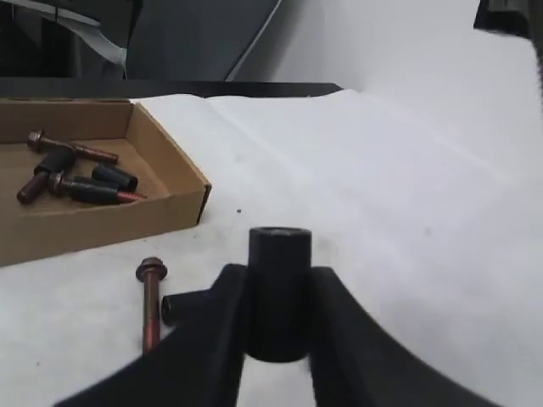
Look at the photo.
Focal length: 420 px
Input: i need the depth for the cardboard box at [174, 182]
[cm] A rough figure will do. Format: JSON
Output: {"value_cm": 37}
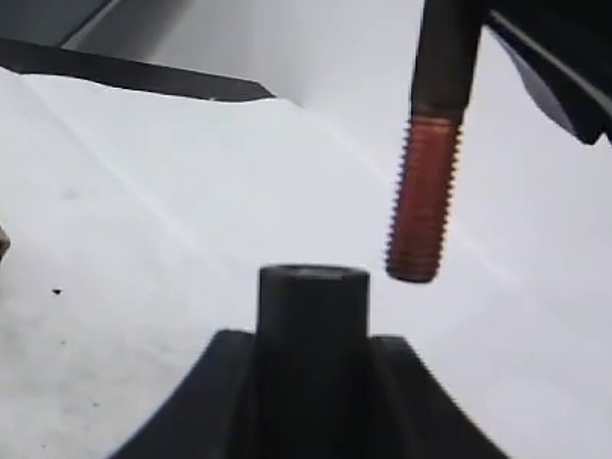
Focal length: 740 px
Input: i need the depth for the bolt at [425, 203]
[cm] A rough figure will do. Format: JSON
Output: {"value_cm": 11}
